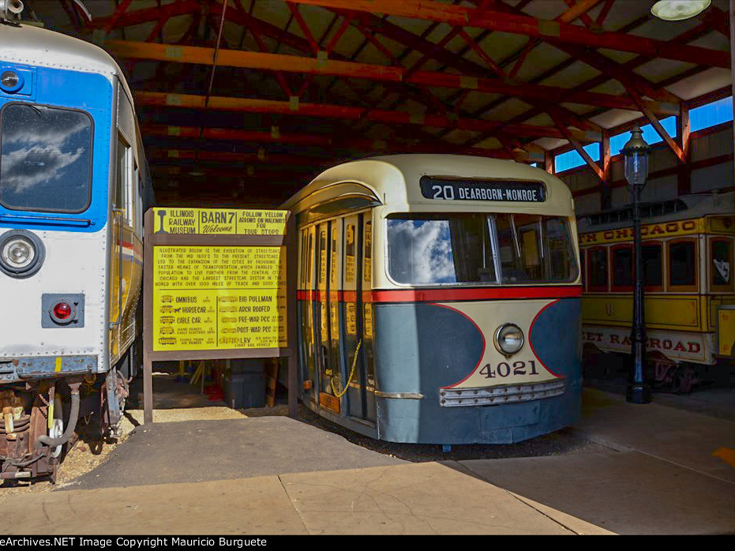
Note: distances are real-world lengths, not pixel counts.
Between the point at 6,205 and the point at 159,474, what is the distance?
2.61 metres

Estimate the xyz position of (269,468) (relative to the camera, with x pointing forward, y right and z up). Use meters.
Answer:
(5.97, -0.90, -1.77)

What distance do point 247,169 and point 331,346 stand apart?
14.7 metres

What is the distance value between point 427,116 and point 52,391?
12651 mm

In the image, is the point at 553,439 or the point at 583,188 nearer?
the point at 553,439

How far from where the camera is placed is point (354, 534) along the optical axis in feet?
14.1

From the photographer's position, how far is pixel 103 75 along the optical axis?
518 centimetres

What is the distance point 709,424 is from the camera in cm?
753

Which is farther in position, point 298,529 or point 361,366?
point 361,366

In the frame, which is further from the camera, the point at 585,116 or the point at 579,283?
the point at 585,116

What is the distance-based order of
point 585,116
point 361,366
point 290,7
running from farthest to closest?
point 585,116, point 290,7, point 361,366

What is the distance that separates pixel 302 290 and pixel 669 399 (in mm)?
6090

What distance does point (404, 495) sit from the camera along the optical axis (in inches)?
202

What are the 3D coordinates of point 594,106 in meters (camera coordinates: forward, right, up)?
(16.32, 5.67, 4.20)

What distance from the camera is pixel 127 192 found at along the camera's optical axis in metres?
6.08

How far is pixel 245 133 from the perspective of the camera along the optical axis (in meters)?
16.3

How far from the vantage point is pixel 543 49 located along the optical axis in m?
14.1

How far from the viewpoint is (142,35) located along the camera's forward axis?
15754 millimetres

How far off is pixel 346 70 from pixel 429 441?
8.71 m

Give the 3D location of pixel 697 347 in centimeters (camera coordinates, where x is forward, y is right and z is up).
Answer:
(1028, 517, -113)

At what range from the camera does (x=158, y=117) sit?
18.1 m

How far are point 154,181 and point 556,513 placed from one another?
2149 cm

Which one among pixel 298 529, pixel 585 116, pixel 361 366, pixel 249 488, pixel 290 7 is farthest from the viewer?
pixel 585 116
